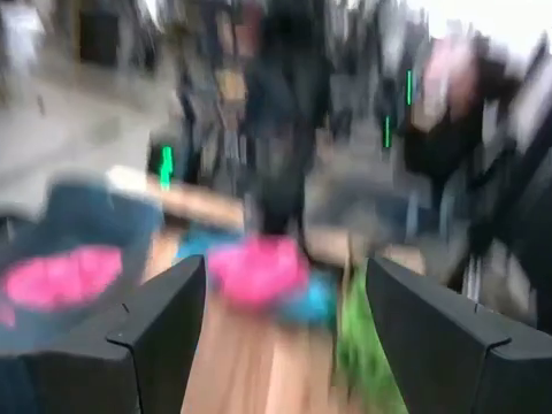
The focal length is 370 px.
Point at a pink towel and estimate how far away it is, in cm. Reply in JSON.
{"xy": [258, 268], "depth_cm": 60.8}
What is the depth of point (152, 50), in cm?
530.0
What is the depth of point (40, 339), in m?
0.39
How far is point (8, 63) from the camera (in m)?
4.65
